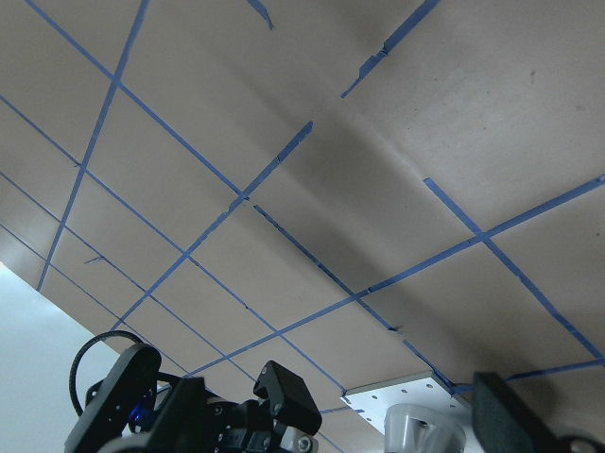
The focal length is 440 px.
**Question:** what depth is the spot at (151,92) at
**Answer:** About 60.2 cm

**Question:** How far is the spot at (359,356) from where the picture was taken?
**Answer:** About 80.7 cm

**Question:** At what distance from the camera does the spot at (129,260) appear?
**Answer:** About 93.6 cm

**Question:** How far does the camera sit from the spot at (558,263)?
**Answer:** About 50.8 cm

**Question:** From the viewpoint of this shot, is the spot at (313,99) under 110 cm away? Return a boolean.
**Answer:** True

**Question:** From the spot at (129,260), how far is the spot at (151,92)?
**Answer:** About 45.1 cm

